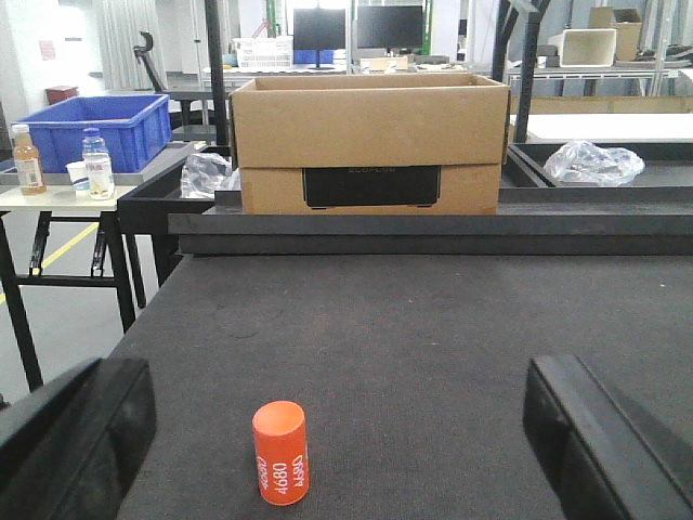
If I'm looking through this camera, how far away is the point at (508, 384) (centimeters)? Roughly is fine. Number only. 62
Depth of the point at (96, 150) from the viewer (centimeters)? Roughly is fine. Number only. 139
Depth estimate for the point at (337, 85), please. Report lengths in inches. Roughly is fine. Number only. 41
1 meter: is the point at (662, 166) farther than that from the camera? yes
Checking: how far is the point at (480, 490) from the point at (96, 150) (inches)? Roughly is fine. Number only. 49
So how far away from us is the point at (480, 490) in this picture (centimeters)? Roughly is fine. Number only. 48
